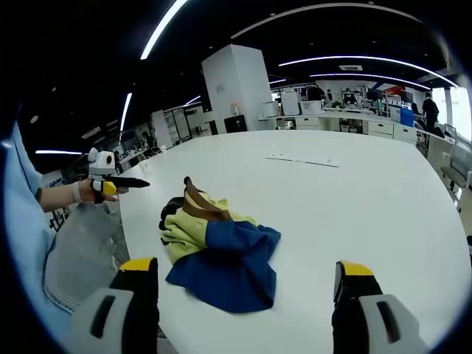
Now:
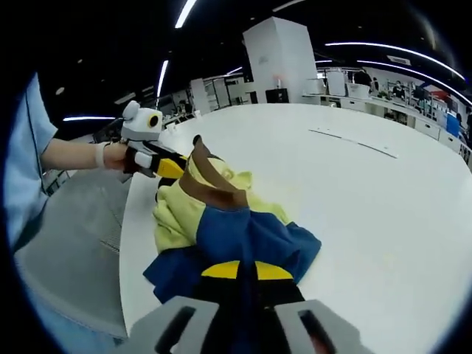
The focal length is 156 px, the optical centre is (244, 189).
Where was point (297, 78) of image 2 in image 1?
[253, 103]
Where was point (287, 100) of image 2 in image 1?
[245, 127]
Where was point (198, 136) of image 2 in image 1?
[187, 178]
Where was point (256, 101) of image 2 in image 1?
[215, 130]
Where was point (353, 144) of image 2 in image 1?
[302, 163]
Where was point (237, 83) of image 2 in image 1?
[195, 112]
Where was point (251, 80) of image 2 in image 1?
[210, 109]
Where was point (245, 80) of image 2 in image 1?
[204, 109]
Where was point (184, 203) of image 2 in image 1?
[193, 222]
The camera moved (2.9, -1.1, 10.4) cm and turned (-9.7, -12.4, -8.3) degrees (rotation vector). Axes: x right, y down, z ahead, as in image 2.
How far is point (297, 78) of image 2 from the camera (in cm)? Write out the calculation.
Match in image 1: (253, 103)
Lens distortion: too large to triangulate
Depth by eye ~ 221.2 cm
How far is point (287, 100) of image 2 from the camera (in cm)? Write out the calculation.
Match in image 1: (245, 127)
Lens distortion: too large to triangulate
Depth by eye ~ 237.9 cm
